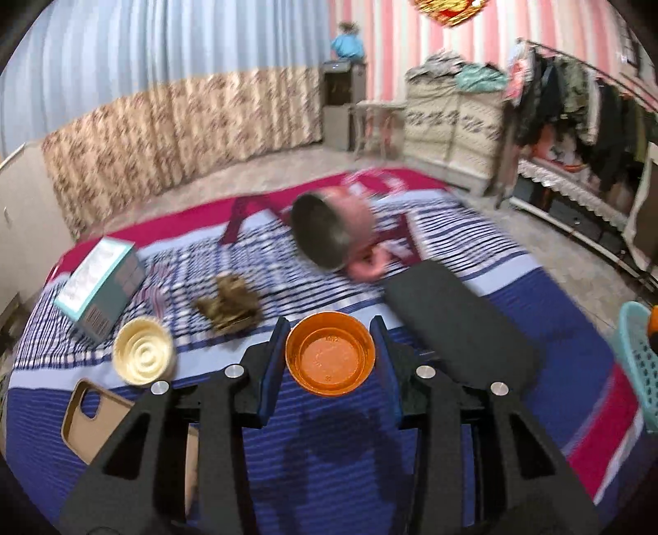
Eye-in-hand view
[request] Between the bed seen at column 535, row 329 and the orange plastic cup seen at column 330, row 359, which is at greater depth?
[reply] The bed.
[request] What depth does the camera see the flat black case seen at column 461, row 329 at? I need it in inches.
[reply] 6.8 inches.
[request] Please estimate how far the brown crumpled scrap seen at column 230, row 305 lies from the pink mug seen at column 335, row 231. I need it in inches.
[reply] 4.2 inches.
[request] I'm checking: point column 257, row 338 further than 3 inches from the camera? (Y/N)
[reply] Y.
[request] how far away is point column 246, row 76 from the camera in this shot
I need it in inches.
[reply] 71.8 inches.
[request] I want to know how far the orange plastic cup seen at column 330, row 359 is from the bed seen at column 535, row 329. I need it in inches.
[reply] 8.3 inches.
[request] The pink mug seen at column 335, row 231 is less than 11 inches from camera, true? (Y/N)
[reply] Y.
[request] Please report the distance between the lens and the cream ribbed lid seen at column 143, row 357. I need it in inches.
[reply] 6.3 inches.
